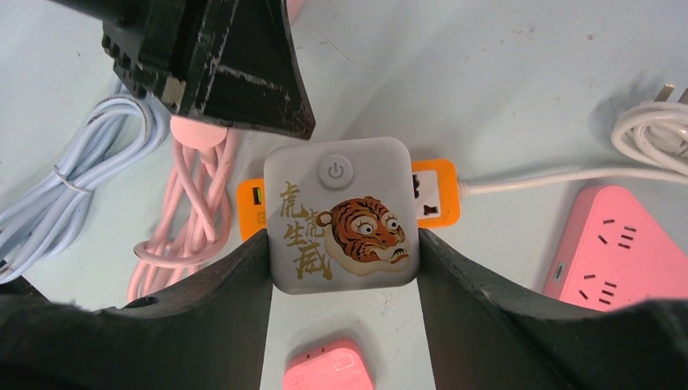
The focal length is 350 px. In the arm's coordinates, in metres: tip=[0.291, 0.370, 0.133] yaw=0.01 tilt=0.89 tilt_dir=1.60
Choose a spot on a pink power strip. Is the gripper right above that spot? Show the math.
Pink power strip: pixel (620, 266)
Going straight down, the gripper lands at: (345, 236)
Gap right in the image ≈ 0.193 m
Gap up in the image ≈ -0.032 m
Image right, in the arm's axes = (cos(yaw), sin(yaw)) = (cos(0.01), sin(0.01)) = (1.000, 0.010)
Image up, in the arm's axes = (-sin(yaw), cos(yaw)) = (-0.010, 1.000)
Move = gap right * image right + gap up * image up = 0.193 * (1.000, 0.010) + (-0.032) * (-0.010, 1.000) = (0.193, -0.030) m
Goal = tip + move = (0.291, 0.370) + (0.193, -0.030) = (0.484, 0.340) m
Distance to move = sqrt(0.193^2 + (-0.030)^2) = 0.195 m
Lined up (within 0.02 m)? 0.195 >= 0.02, so no
